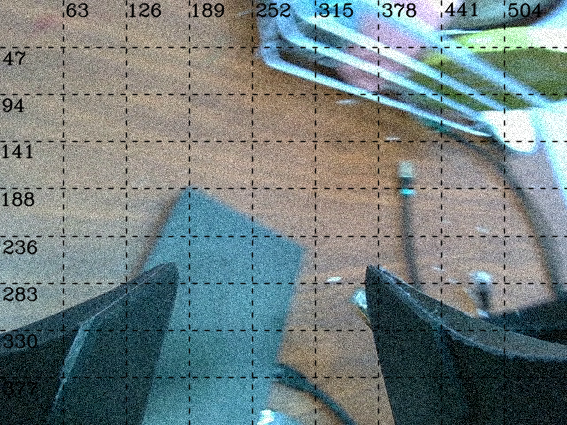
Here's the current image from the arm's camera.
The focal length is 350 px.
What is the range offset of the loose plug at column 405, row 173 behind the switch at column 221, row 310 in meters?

It's 0.178 metres deeper.

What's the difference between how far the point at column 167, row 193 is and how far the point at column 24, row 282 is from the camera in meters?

Roughly 0.058 metres farther from the camera.

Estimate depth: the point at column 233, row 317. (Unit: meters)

Somewhere near 0.213 metres.

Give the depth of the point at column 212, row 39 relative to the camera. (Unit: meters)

Depth: 0.309 metres.

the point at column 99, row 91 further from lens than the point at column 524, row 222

no

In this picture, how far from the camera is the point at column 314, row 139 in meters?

Around 0.339 metres.

